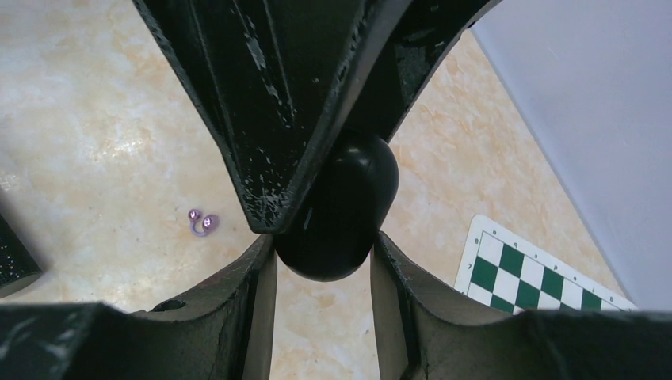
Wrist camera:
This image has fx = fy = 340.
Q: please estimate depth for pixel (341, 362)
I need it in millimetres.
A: 360 millimeters
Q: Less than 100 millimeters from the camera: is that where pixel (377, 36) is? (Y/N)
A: Y
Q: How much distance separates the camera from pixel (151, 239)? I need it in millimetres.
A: 334 millimeters
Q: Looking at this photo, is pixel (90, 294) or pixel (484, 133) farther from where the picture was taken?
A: pixel (484, 133)
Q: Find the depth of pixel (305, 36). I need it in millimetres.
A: 72 millimeters
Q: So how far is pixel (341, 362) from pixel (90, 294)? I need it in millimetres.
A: 248 millimeters
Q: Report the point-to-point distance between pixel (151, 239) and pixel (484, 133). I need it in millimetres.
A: 467 millimeters
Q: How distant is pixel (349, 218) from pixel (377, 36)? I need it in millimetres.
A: 65 millimeters
